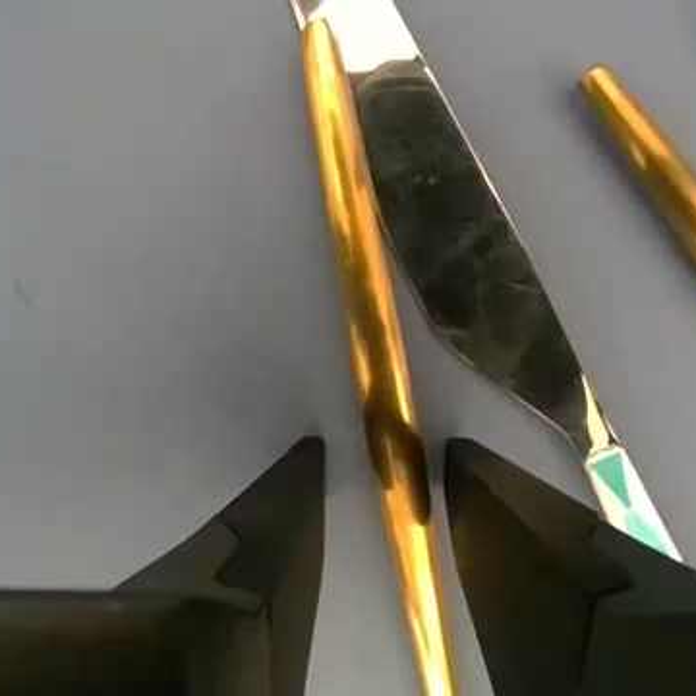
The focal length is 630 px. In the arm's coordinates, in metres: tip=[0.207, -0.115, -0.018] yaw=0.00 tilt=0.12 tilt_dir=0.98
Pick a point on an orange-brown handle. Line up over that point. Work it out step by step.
Orange-brown handle: pixel (358, 290)
Spot straight below the gripper: (382, 463)
Gap right in the image ≈ -0.005 m
Gap up in the image ≈ 0.031 m
Image right, in the arm's axes = (cos(yaw), sin(yaw)) = (cos(0.00), sin(0.00)) = (1.000, 0.000)
Image up, in the arm's axes = (-sin(yaw), cos(yaw)) = (0.000, 1.000)
Move = gap right · image right + gap up · image up = -0.005 · (1.000, 0.000) + 0.031 · (0.000, 1.000) = (-0.005, 0.031) m
New position = tip + move = (0.207, -0.115) + (-0.005, 0.031) = (0.202, -0.084) m
Length of the move = √((-0.005)² + 0.031²) = 0.031 m
Already lined up (within 0.02 m)? 0.031 ≥ 0.02, so no
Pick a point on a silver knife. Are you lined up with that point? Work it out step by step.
Silver knife: pixel (463, 252)
Spot straight below the gripper: (382, 463)
Gap right in the image ≈ 0.011 m
Gap up in the image ≈ 0.037 m
Image right, in the arm's axes = (cos(yaw), sin(yaw)) = (cos(0.00), sin(0.00)) = (1.000, 0.000)
Image up, in the arm's axes = (-sin(yaw), cos(yaw)) = (0.000, 1.000)
Move = gap right · image right + gap up · image up = 0.011 · (1.000, 0.000) + 0.037 · (0.000, 1.000) = (0.011, 0.037) m
New position = tip + move = (0.207, -0.115) + (0.011, 0.037) = (0.218, -0.078) m
Length of the move = √(0.011² + 0.037²) = 0.039 m
Lined up (within 0.02 m)? 0.039 ≥ 0.02, so no
